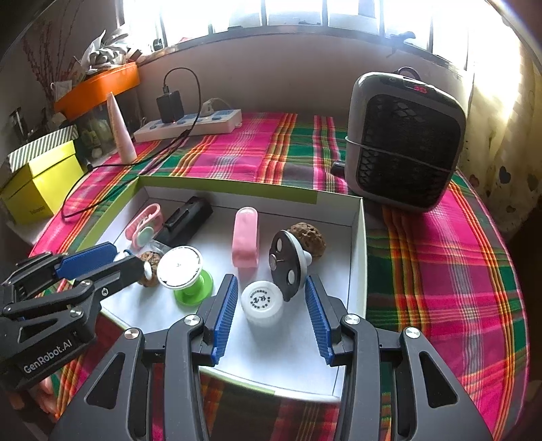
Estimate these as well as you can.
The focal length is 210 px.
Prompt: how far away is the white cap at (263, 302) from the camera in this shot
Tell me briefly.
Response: Maybe 0.123 metres.

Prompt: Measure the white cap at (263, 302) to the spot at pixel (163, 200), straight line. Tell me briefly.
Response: I get 0.173 metres.

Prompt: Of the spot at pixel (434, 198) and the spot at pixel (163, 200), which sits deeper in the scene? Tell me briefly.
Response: That would be the spot at pixel (163, 200).

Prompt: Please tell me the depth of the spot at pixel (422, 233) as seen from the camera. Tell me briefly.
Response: Close to 0.171 metres.

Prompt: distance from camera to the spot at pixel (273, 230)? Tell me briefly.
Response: That's 0.183 metres.

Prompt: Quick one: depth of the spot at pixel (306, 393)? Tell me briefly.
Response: 0.095 metres or so.

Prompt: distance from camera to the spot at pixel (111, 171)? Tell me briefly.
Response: I'd estimate 0.309 metres.

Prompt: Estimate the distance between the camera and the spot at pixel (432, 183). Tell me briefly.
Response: It's about 0.149 metres away.

